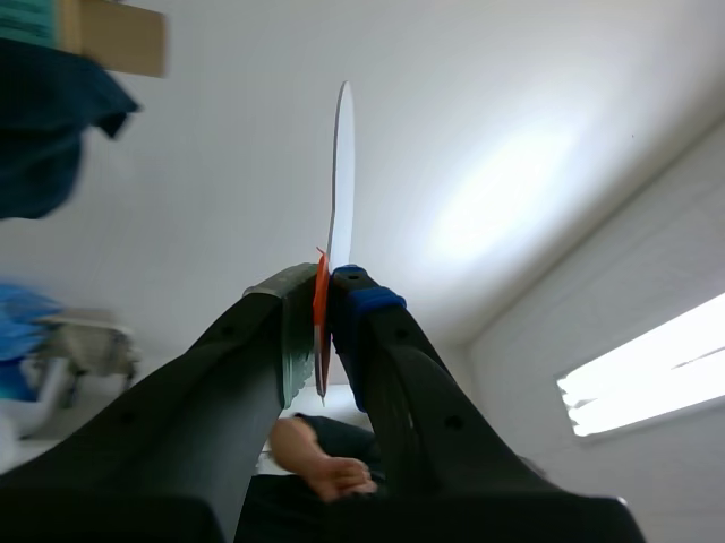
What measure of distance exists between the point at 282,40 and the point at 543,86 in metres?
0.652

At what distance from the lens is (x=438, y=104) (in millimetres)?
1134

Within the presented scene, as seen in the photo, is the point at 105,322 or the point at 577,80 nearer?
the point at 577,80

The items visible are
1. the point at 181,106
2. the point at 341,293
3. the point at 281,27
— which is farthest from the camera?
the point at 181,106

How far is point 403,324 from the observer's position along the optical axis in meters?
0.093

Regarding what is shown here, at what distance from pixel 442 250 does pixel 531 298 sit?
0.578 metres

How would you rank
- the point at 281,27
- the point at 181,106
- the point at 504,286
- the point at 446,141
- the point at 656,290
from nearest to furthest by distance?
the point at 281,27, the point at 181,106, the point at 446,141, the point at 656,290, the point at 504,286

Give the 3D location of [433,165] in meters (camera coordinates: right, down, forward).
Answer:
(0.188, -0.306, 1.313)

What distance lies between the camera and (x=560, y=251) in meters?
1.776

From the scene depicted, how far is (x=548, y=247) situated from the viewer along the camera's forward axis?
1737 millimetres

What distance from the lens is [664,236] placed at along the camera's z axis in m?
1.391

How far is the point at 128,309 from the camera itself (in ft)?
5.937

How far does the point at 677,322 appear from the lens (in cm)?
133.6

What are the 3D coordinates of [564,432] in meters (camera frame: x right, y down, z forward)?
(0.796, 0.671, 1.793)

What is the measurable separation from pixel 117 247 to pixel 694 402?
1.876 meters

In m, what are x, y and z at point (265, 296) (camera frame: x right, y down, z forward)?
(-0.023, 0.006, 0.098)

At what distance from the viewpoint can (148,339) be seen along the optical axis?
2.037 metres

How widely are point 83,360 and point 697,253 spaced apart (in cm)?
244.3

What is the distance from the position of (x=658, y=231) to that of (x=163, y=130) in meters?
1.504

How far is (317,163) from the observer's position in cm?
126.6

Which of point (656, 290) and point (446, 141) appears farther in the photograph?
point (656, 290)

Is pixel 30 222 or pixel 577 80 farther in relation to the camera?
pixel 30 222

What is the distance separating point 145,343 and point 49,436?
0.610 metres
